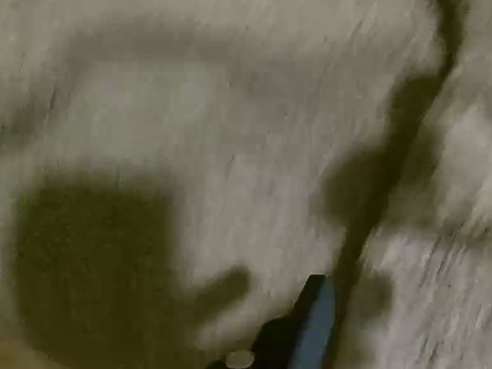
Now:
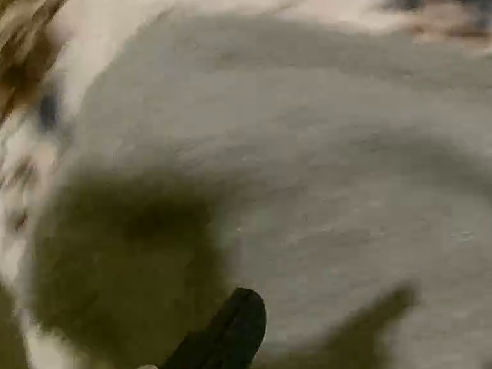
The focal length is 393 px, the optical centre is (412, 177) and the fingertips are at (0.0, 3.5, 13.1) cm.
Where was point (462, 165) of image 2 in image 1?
[188, 44]
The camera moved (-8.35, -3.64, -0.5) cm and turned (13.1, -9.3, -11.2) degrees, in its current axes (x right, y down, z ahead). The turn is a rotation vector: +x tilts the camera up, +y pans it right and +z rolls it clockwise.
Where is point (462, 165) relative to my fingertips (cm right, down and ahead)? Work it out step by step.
In image 1: (188, 44)
Lens distortion: too large to triangulate
Depth by eye ≈ 19.4 cm
Right of the camera = (x - centre x) * depth / focal length = (462 - 412) * 19.4 / 393 = 2.5 cm
Down from the camera = (y - centre y) * depth / focal length = (165 - 177) * 19.4 / 393 = -0.6 cm
Offset = (right, down, depth) - fingertips = (2.5, -0.6, 19.4) - (0.0, 3.5, 13.1) = (2.5, -4.1, 6.3) cm
If I closed now, would that point be between the fingertips? no
